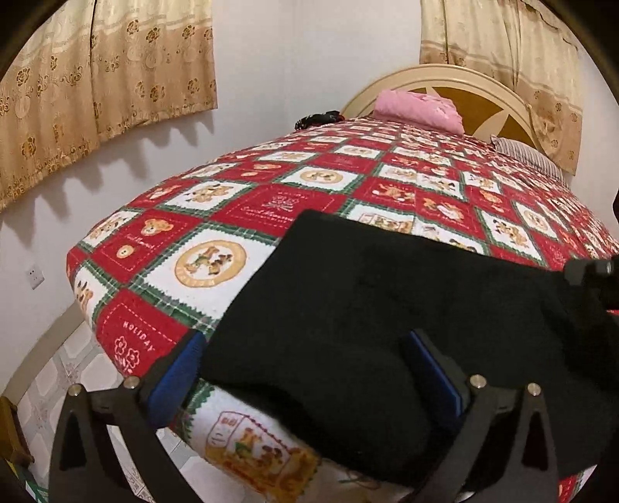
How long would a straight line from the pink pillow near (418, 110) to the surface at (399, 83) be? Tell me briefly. ~43.2 centimeters
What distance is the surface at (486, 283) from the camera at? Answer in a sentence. I'd say 12.3 centimeters.
